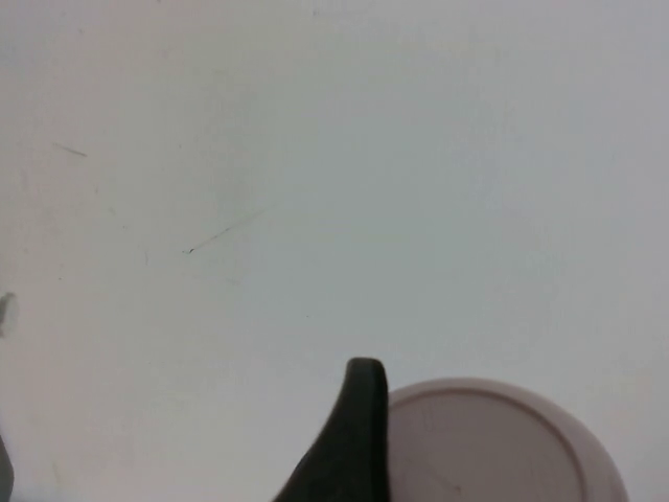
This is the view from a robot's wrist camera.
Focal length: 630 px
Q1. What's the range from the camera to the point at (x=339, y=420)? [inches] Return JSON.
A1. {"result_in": 3.8}

